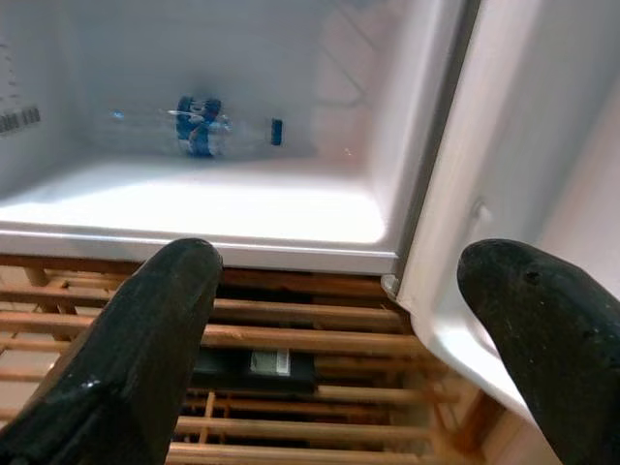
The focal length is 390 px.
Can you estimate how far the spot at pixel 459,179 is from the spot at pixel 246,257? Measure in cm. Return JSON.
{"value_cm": 21.0}
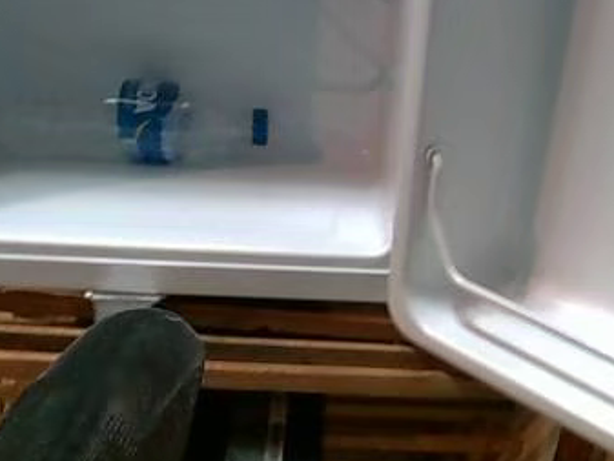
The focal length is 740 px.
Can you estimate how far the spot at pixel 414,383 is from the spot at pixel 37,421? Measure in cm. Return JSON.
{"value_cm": 36.6}
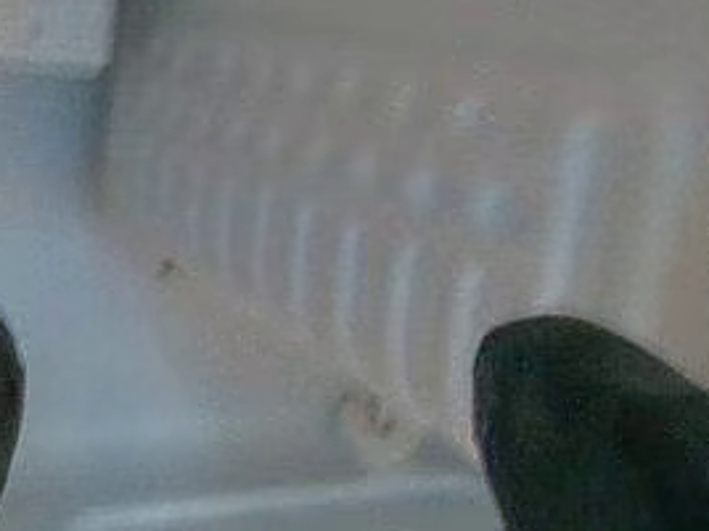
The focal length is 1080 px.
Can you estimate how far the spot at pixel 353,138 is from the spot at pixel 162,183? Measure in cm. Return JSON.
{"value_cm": 9.0}
